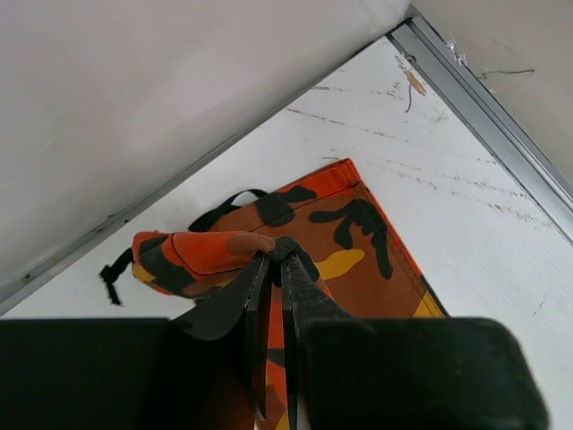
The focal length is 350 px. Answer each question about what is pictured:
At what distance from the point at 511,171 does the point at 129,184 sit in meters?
0.357

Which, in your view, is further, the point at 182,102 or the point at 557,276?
the point at 557,276

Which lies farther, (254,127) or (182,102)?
(254,127)

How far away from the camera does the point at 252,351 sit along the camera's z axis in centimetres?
9.3

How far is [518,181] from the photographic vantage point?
1.111 ft

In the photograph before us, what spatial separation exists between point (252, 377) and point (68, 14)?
16.1cm

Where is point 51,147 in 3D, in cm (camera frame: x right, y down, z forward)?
(-14.0, -4.3, 20.4)

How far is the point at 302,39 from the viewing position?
282 mm

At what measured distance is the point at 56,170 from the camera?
0.741 feet

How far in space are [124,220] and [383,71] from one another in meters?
0.285

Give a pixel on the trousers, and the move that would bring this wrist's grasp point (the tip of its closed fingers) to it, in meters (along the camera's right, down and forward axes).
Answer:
(358, 243), offset (0.068, 0.004, 0.162)

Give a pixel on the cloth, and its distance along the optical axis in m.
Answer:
[279,253], 0.135 m

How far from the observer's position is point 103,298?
0.298 m

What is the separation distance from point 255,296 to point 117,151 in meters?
0.203

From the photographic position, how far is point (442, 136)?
338 mm

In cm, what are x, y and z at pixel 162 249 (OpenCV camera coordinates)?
(-6.0, 1.4, 16.5)

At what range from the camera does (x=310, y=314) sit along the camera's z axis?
0.267 feet

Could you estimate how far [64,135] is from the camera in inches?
8.00

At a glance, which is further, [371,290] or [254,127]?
[254,127]
